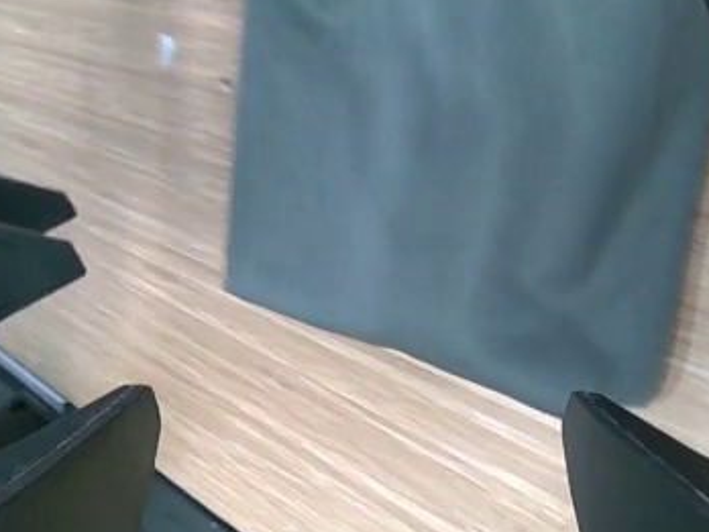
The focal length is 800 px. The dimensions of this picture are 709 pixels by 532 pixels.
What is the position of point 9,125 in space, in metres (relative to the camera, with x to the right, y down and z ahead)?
(-0.214, -0.087, 0.503)

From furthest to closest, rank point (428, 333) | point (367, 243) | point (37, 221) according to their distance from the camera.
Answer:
point (37, 221) → point (367, 243) → point (428, 333)

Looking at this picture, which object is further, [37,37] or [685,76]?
[37,37]

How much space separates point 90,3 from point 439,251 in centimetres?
26.5

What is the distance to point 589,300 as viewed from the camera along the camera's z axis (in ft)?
0.77

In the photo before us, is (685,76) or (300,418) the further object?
(300,418)

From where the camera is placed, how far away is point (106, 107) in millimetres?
424

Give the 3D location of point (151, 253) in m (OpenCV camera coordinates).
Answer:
(-0.104, -0.006, 0.414)

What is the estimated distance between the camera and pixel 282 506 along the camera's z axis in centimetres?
36.9

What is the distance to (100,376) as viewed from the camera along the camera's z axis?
0.47 m

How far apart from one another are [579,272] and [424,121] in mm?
72

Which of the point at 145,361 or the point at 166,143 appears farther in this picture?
the point at 145,361

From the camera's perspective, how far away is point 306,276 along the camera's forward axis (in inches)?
12.14

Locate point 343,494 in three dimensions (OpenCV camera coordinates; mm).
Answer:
(-5, 98, 339)

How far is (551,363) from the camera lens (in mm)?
238

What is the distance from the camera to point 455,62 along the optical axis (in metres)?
0.25

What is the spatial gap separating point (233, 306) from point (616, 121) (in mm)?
210

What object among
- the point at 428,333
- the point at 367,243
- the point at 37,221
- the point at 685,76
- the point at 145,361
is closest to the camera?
the point at 685,76

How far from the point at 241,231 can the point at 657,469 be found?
25.1 cm

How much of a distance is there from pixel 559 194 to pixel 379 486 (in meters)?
0.15

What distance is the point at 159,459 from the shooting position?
1.430 ft

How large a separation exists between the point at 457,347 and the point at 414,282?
2.8cm

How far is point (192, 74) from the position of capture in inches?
14.63
